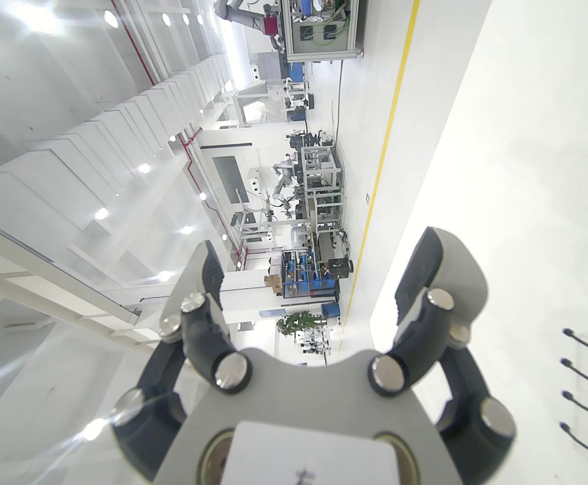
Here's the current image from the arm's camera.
Operator: Could you work out the distance between the table @ x=505, y=183 and point x=125, y=91?
Robot: 6.71 m
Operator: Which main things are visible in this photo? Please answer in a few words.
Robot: Gripper, workbenches, robotic equipment, green plant, ceiling lights, floor line
Operator: Which is nearer in depth, point x=144, y=239 or the table @ x=505, y=183?
Robot: The table @ x=505, y=183
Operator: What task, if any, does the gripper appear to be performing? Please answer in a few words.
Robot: No evident task; the open gripper holds nothing
Operator: what depth is point x=125, y=91 at
Robot: 4.48 m
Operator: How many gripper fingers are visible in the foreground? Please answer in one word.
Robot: Two
